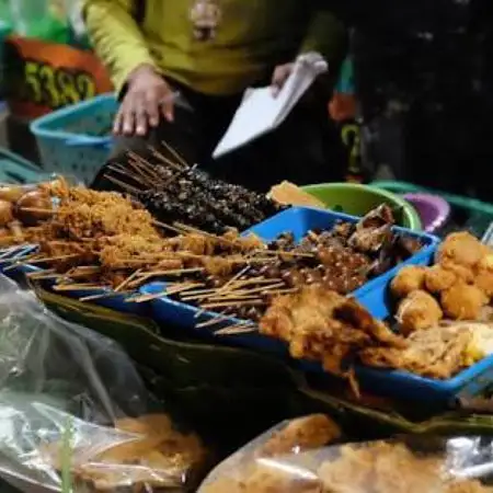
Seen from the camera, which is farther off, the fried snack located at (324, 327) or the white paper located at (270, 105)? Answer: The white paper.
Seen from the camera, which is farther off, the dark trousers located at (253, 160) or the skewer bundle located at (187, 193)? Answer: The dark trousers.
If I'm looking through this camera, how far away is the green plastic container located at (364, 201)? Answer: Roughly 262.7 centimetres.
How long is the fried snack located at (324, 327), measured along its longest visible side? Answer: Roughly 17.5 centimetres.
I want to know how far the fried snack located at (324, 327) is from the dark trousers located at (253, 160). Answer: Roughly 127.9 centimetres.
